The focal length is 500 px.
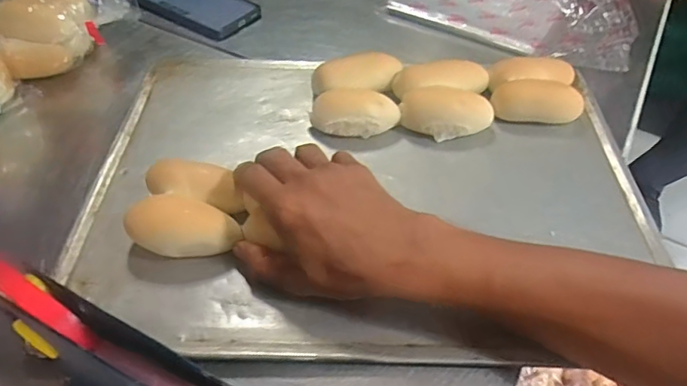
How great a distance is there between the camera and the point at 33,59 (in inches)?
19.69

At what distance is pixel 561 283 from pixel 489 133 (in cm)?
21.4

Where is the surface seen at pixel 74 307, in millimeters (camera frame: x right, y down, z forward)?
(-111, 47, 208)

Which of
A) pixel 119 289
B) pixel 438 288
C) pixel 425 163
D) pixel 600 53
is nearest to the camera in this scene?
pixel 438 288

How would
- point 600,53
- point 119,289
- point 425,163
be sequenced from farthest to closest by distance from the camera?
point 600,53 > point 425,163 > point 119,289

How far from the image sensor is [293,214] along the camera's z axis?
32.9 centimetres

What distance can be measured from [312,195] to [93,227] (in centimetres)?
18.3

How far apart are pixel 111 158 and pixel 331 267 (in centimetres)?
23.8

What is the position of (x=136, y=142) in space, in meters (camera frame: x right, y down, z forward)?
(-0.185, -0.045, 0.451)

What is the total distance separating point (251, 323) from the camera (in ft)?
1.132

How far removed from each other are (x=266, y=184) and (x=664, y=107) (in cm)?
105.1

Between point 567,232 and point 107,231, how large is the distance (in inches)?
14.09

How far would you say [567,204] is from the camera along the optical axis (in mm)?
422

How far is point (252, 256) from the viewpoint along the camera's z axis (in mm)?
357

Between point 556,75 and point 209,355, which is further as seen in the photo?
point 556,75

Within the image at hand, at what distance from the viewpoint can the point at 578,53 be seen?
20.93 inches

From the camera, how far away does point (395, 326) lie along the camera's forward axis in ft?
1.141

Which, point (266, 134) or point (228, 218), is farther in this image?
point (266, 134)

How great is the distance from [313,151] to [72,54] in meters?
0.309

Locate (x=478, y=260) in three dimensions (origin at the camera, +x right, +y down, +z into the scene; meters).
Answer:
(0.081, 0.040, 0.302)

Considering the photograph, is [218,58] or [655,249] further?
[218,58]

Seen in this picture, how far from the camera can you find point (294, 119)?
485 millimetres

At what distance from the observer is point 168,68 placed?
0.520 metres
